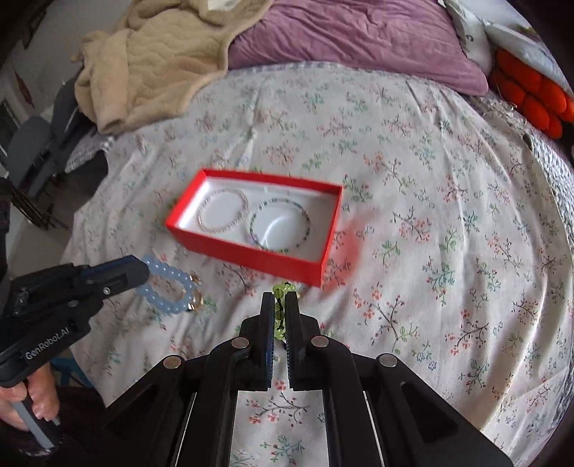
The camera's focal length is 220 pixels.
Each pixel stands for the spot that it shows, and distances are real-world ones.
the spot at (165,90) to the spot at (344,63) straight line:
53.8 centimeters.
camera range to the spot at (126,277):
12.6 centimeters.
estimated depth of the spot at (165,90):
49.3 centimeters.
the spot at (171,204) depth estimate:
31.2 centimeters.
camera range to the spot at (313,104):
34.9 centimeters.
